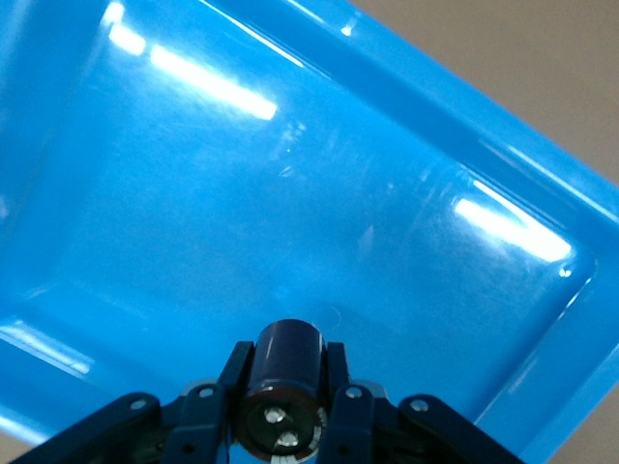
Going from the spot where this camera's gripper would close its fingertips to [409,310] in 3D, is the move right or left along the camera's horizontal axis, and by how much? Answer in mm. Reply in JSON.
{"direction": "right", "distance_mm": 65}

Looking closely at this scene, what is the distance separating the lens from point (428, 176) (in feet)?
0.640

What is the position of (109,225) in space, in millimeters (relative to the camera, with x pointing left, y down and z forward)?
(108, -6, 199)

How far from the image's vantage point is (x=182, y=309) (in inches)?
8.27

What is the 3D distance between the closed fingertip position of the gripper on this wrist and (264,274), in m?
0.061

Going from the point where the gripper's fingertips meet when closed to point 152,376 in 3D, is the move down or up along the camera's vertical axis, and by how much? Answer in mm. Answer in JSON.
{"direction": "down", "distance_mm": 20}

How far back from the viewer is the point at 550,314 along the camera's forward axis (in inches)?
8.40

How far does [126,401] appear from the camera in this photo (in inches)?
4.31

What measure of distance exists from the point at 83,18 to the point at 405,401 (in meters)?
0.207

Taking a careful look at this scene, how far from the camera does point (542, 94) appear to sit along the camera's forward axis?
0.187m

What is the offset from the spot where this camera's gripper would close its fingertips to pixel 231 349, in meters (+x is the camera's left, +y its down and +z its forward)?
(0.036, 0.003, 0.052)

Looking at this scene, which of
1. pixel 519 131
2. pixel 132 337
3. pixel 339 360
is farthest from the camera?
pixel 132 337

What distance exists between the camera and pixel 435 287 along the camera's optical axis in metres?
0.209

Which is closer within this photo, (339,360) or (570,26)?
(339,360)

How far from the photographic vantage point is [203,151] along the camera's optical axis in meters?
0.191

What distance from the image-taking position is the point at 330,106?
187 mm

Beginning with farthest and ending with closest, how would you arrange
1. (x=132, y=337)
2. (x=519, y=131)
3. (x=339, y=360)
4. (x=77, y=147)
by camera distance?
(x=132, y=337)
(x=77, y=147)
(x=519, y=131)
(x=339, y=360)

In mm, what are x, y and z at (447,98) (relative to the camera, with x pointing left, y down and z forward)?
(-59, -60, 162)

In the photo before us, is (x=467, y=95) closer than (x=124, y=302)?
Yes

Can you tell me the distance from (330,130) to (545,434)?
0.644 ft

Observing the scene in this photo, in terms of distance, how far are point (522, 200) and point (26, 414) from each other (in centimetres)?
28.4

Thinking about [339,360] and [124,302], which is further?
[124,302]

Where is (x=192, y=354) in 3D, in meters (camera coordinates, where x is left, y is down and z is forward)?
(0.069, 0.068, 0.216)

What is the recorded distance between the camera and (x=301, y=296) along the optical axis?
0.209 meters

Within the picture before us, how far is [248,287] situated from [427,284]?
0.100 meters

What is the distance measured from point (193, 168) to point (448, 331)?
6.57 inches

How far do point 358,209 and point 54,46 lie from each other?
6.30 inches
